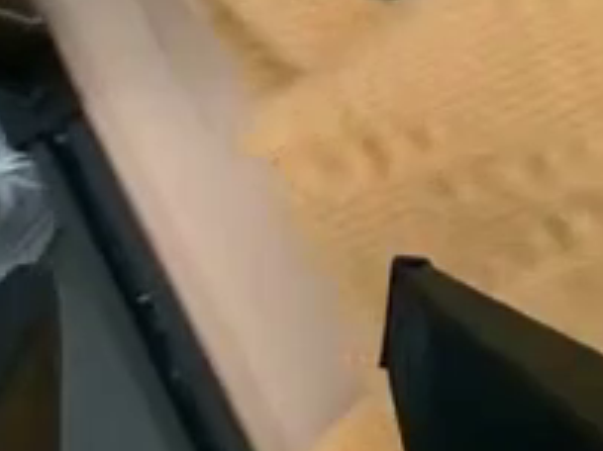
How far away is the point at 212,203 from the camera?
9.07 inches

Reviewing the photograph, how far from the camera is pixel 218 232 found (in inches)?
9.07

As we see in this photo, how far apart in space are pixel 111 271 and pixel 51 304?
5.87 inches

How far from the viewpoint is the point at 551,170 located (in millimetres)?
141

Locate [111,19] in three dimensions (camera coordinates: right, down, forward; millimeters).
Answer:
(-48, -52, 237)

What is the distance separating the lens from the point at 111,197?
238 millimetres

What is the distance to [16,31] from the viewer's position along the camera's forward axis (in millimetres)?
221

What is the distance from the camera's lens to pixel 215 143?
23.1 cm

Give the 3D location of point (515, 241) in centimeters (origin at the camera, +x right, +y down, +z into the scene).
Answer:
(3.0, 0.2, 14.5)

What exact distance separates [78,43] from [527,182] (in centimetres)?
13.7

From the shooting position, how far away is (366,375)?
22.2 centimetres

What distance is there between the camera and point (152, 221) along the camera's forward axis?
0.234 m

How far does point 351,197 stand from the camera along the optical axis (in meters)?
0.144

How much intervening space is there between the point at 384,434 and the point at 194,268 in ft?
0.193

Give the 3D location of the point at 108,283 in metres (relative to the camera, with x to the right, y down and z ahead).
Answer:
(-0.049, 0.014, 0.238)
